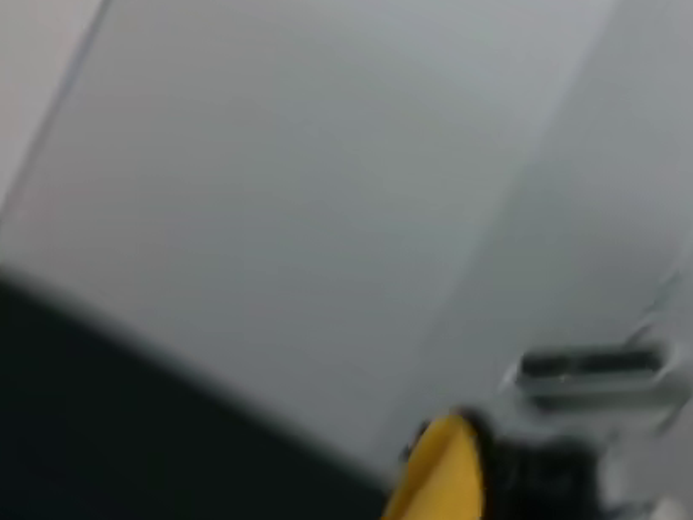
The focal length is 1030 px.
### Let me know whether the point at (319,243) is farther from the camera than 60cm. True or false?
True

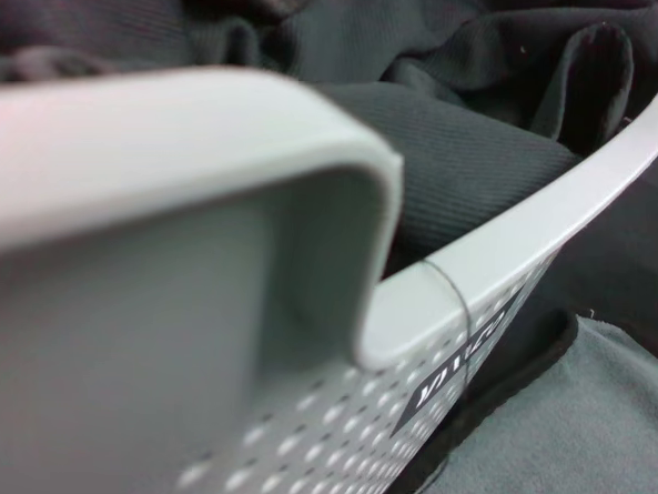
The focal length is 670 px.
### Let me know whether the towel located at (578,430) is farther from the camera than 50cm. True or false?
False

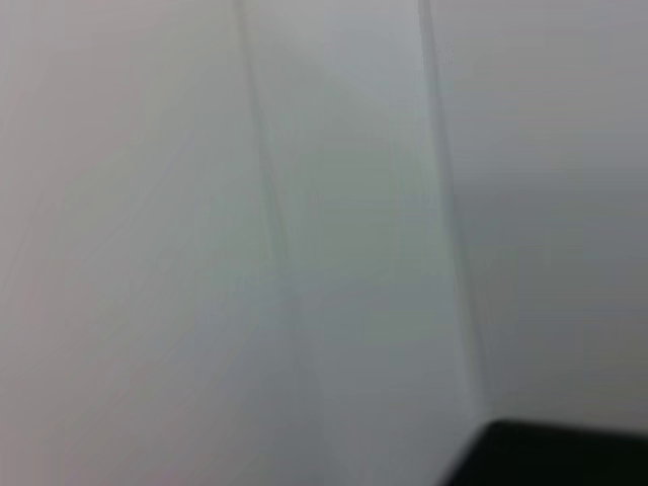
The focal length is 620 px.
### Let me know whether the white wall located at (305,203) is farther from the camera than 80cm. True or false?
False

